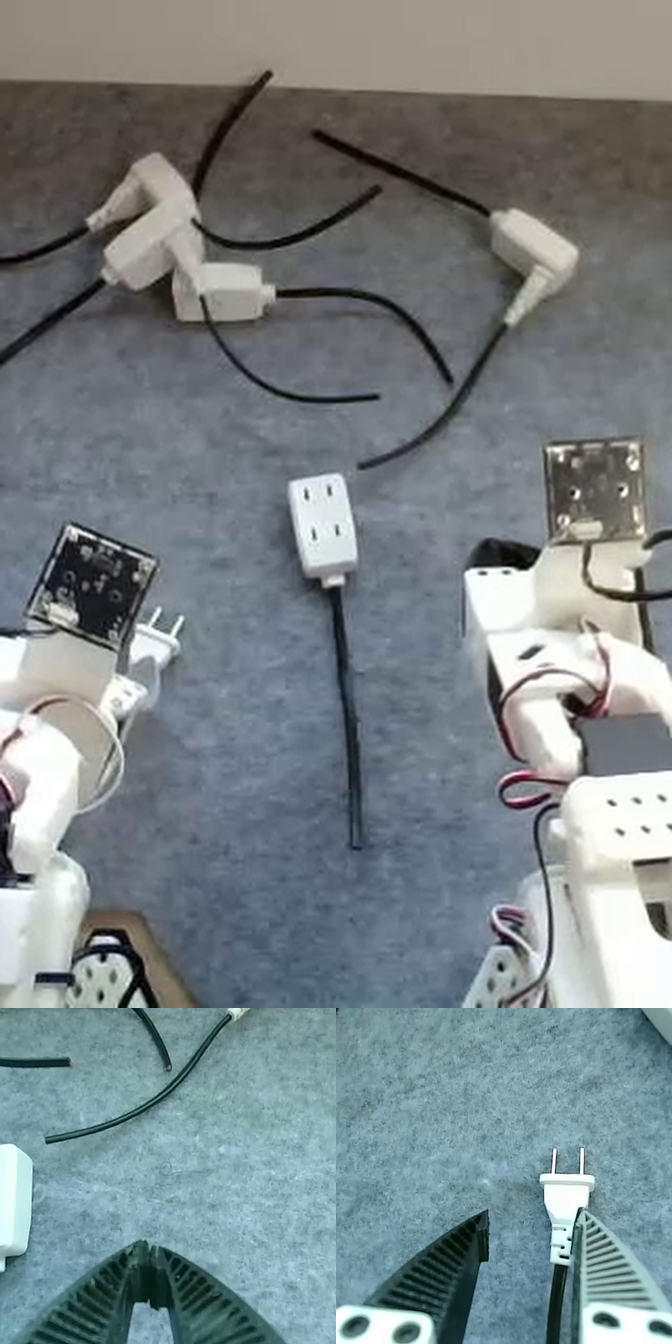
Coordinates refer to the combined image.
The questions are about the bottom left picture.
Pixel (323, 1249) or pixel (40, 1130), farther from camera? pixel (40, 1130)
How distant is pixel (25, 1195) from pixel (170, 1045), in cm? 12.0
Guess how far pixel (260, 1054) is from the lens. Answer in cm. 22.1
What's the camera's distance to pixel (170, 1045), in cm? 22.7
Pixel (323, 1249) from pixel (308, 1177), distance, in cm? 3.7
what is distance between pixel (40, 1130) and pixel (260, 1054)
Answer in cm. 13.1
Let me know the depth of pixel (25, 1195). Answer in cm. 17.6
